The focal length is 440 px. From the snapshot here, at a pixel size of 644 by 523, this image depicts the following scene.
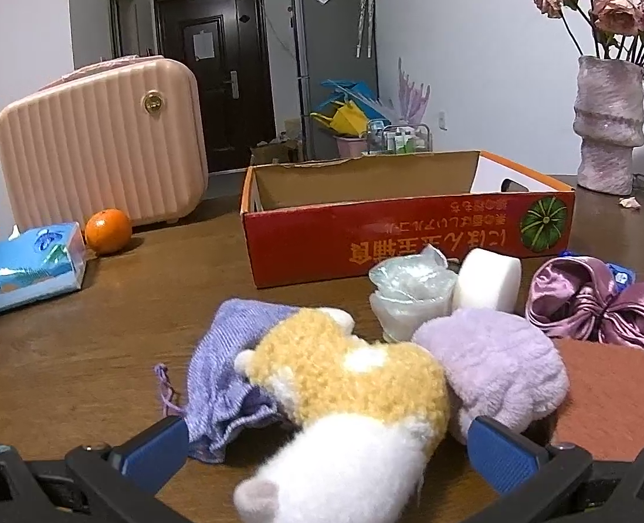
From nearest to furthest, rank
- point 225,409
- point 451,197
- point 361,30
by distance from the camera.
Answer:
1. point 225,409
2. point 451,197
3. point 361,30

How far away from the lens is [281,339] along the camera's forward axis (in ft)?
0.69

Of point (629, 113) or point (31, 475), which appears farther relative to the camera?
point (629, 113)

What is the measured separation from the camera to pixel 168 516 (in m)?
0.06

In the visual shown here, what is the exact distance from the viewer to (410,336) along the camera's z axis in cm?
27.6

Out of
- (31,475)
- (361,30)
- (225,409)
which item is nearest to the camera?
(31,475)

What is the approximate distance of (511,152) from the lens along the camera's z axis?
4.589 ft

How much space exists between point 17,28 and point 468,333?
3.17 m

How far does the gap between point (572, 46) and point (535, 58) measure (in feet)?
0.63

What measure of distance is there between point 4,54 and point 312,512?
3211 millimetres

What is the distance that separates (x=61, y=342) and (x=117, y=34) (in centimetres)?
385.4

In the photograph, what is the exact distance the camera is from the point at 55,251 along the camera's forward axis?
0.41 m

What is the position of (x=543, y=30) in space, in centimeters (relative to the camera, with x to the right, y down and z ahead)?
(64.7, -70.9, 105.6)

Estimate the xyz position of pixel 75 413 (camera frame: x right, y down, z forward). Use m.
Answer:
(-0.166, 0.097, 0.247)

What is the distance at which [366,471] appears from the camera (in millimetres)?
148

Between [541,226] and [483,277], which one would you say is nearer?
[483,277]

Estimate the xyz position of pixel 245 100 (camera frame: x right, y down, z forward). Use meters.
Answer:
(-0.846, -1.806, 4.621)

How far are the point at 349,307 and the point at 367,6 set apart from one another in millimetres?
3068

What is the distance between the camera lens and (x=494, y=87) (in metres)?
1.44

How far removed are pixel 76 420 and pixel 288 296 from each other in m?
0.20

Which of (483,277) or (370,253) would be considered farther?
(370,253)

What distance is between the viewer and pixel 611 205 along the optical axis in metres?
0.58

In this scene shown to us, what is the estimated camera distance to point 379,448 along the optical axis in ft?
0.51
